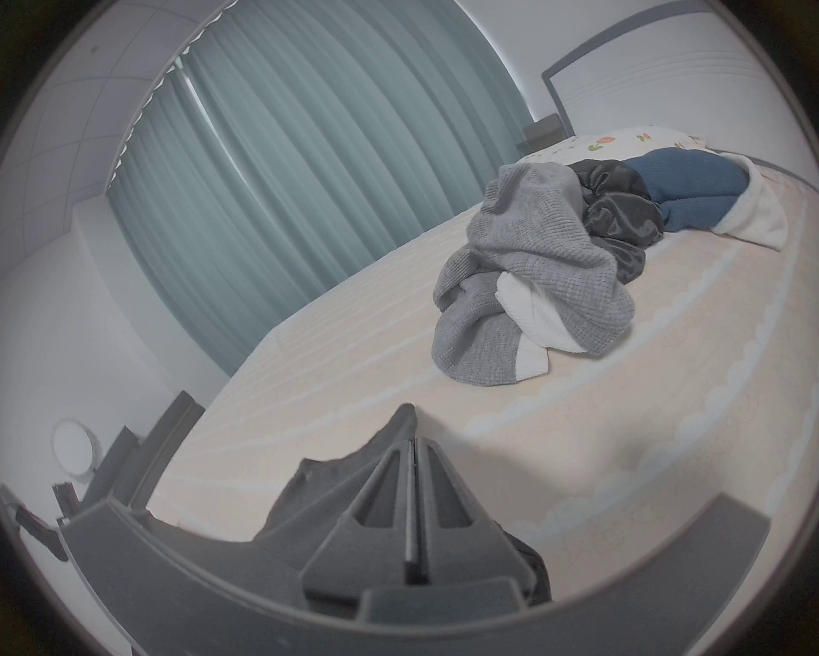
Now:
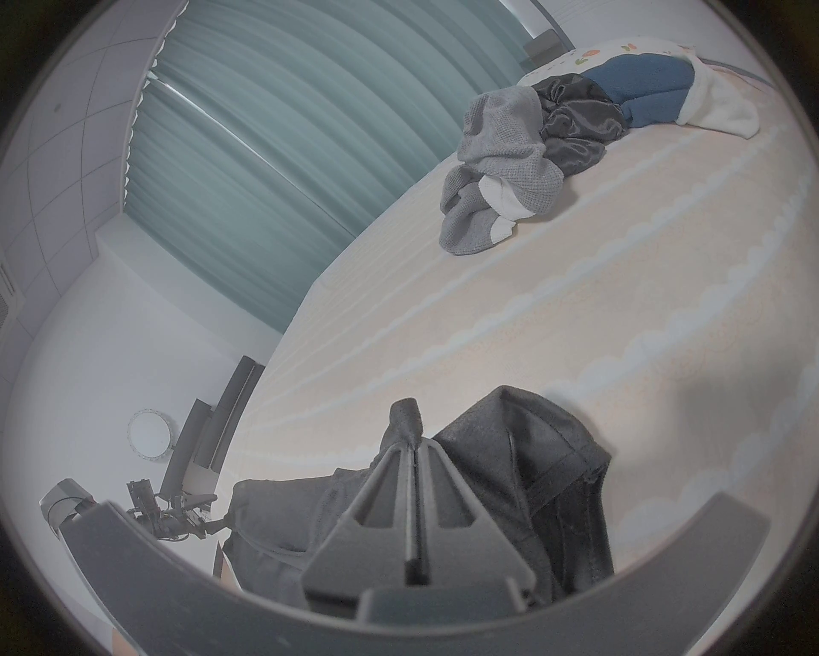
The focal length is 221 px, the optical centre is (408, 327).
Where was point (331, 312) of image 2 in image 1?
[277, 389]
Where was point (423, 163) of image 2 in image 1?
[407, 230]
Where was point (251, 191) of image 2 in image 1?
[228, 218]
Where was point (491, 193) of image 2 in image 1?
[516, 301]
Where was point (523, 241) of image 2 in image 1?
[562, 387]
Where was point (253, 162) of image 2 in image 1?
[237, 189]
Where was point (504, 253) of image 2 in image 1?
[535, 402]
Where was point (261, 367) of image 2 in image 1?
[201, 408]
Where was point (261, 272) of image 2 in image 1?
[219, 306]
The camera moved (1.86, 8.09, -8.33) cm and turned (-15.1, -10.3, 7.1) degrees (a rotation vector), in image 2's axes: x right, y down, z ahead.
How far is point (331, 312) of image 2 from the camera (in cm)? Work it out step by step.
In image 1: (277, 389)
Lens distortion: too large to triangulate
Depth by eye ≈ 57.4 cm
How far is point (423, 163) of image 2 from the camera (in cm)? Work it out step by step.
In image 1: (407, 230)
Lens distortion: too large to triangulate
Depth by eye ≈ 101.2 cm
